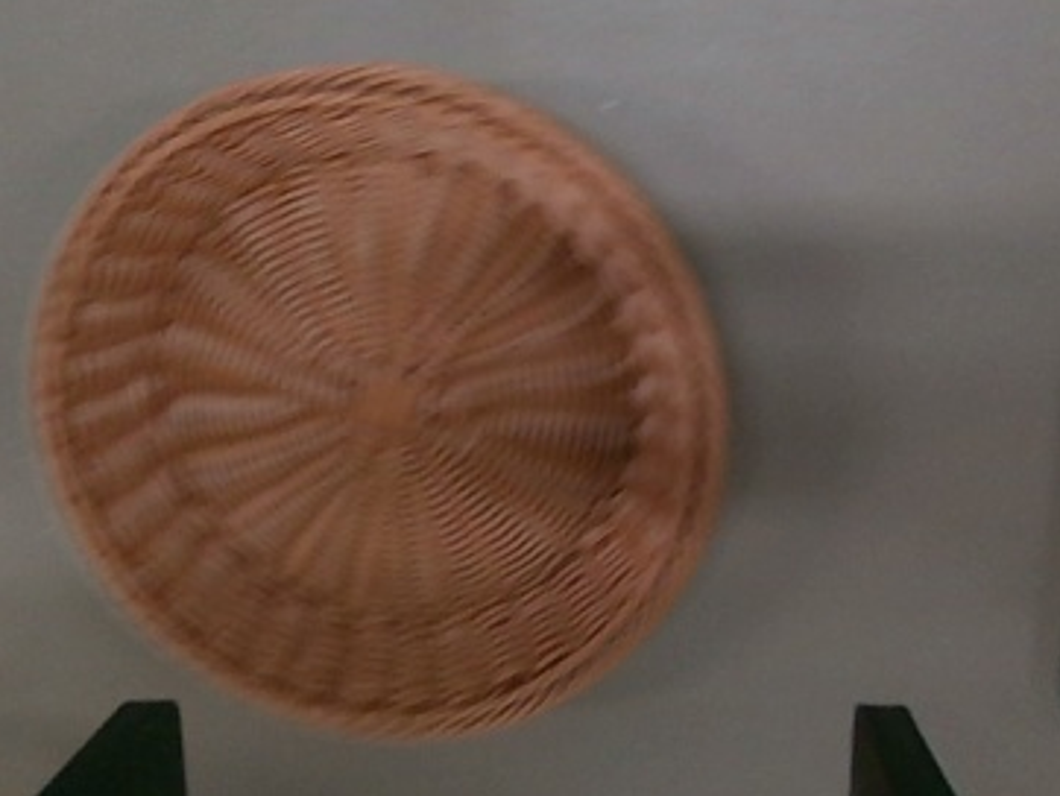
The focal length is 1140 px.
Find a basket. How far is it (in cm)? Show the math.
Position in the image: (379, 384)
Endpoints: (82, 205), (677, 590)
Size in pixels = √((677 − 82)² + (590 − 205)²) = 709 px
True size ≈ 28.9 cm
Depth = focal length × true size ÷ size in pixels = 1140 × 28.9 ÷ 709 = 46.5 cm
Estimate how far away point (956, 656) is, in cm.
54.0
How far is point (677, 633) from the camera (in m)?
0.547
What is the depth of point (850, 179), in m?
0.490
